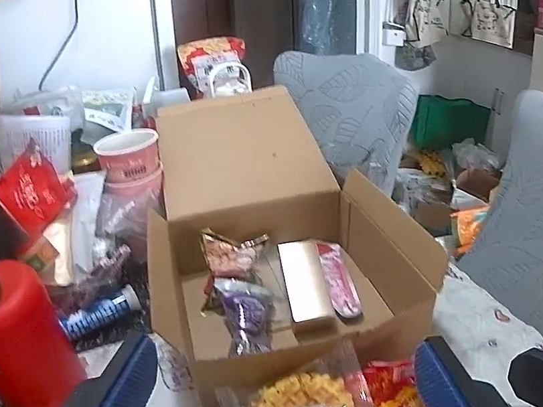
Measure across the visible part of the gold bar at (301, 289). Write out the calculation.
Actual size ≈ 4.6 cm
Edges: (287, 292), (328, 284)
Size in pixels = √((328 - 287)² + (292 - 284)²) = 42 px
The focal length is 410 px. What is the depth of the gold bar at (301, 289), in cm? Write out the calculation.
Depth = focal length × actual size / size in pixels = 410 × 4.6 / 42 = 44.9 cm
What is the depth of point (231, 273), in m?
0.448
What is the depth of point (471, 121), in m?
2.085
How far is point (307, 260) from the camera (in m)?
0.459
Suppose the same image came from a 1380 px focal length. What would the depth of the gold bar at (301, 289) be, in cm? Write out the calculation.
Depth = focal length × actual size / size in pixels = 1380 × 4.6 / 42 = 151.1 cm
